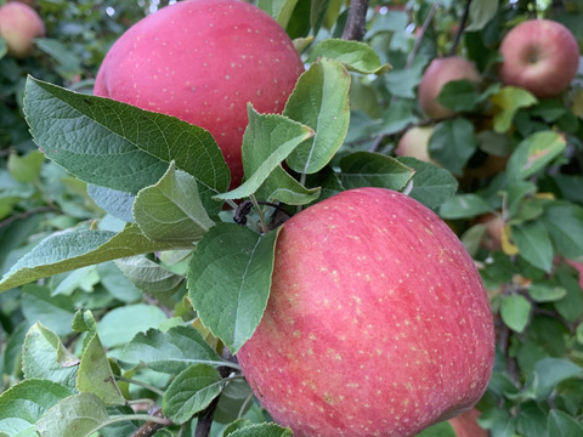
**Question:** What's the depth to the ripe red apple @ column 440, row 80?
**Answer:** 0.876 metres

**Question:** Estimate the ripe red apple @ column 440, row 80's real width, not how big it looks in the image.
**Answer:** 0.073 metres

